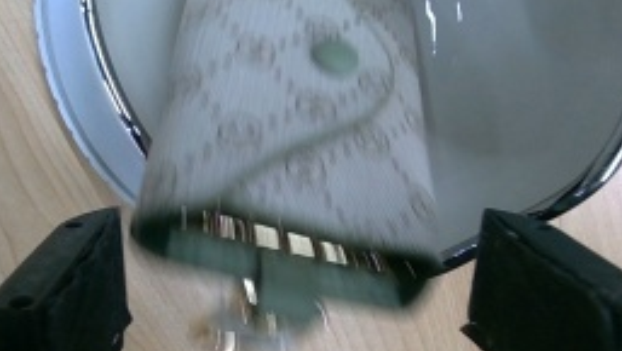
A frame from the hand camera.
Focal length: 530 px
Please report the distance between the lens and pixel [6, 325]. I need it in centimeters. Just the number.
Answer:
5.9
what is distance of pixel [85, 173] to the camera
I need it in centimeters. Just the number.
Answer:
17.5
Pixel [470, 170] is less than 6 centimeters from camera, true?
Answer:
no
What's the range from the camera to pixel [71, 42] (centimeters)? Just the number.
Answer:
15.7
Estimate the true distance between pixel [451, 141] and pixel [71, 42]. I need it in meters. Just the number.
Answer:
0.117
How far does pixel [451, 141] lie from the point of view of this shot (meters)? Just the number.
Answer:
0.155
